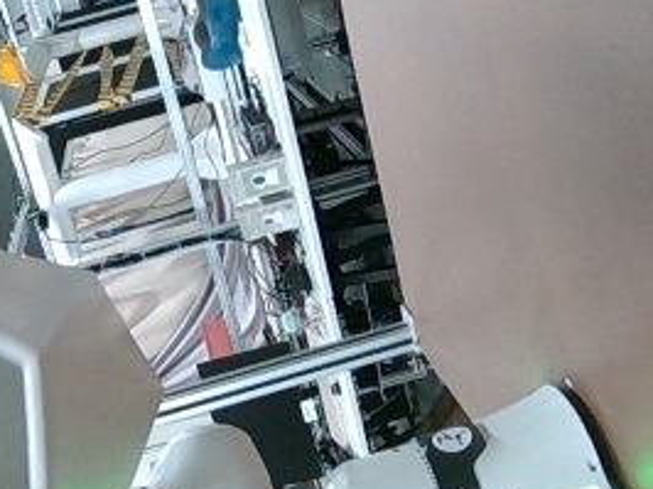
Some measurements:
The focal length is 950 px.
**Please tell me the depth of the point at 141,364 as seen from the camera. Measure in cm. Don't use digits.**
Twenty-six centimetres

**Checking: how far is the point at 637,450 from my camera right now? Measure in cm. Don't use digits.**
Eighty centimetres

**Between the point at 644,340 and the point at 502,266, what's closest to the camera?**
The point at 644,340

**Which is closer to the camera if you compare the point at 514,271 and the point at 590,207?**
The point at 590,207

**Guess how far the point at 570,372 is from the lens. Measure in cm. Don't use digits.**
Ninety-one centimetres

